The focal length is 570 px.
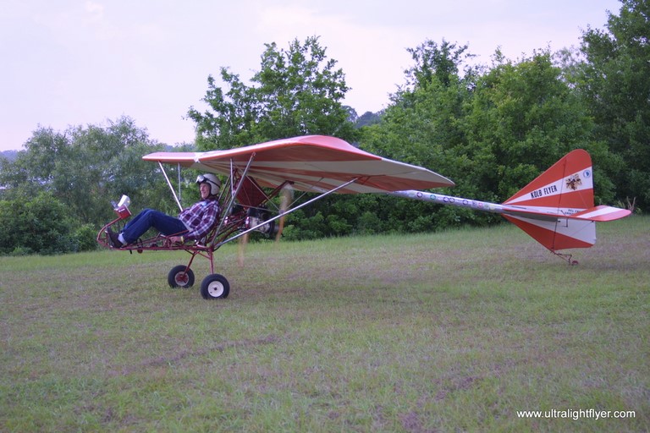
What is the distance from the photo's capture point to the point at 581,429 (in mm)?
3457

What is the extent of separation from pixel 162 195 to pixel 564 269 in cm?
3509

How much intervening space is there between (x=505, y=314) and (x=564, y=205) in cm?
440

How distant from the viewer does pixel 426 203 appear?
68.9 ft

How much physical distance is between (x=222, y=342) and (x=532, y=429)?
318 centimetres

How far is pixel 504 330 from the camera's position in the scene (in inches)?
232

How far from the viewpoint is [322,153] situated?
23.8ft

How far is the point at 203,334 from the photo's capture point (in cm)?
597

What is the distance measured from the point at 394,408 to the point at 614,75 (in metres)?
26.0

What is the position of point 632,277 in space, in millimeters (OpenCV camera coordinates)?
(4770, 951, 8812)

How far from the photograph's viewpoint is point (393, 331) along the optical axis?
594 cm

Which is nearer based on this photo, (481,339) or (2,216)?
(481,339)

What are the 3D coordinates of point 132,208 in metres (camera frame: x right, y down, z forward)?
(-13.78, -0.58, 40.69)

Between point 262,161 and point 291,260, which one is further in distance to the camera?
point 291,260

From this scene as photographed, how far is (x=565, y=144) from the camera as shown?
22672 mm

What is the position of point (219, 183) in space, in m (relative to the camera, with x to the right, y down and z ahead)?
(-1.65, -0.52, 8.88)

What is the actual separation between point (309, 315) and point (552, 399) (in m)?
3.43

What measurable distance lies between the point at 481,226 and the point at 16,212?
16.3m

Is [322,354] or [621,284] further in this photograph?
[621,284]

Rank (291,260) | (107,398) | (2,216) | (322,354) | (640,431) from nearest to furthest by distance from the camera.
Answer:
(640,431), (107,398), (322,354), (291,260), (2,216)

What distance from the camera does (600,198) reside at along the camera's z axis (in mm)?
23047

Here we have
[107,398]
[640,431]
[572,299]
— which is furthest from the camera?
[572,299]

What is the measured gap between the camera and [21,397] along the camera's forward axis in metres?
4.20
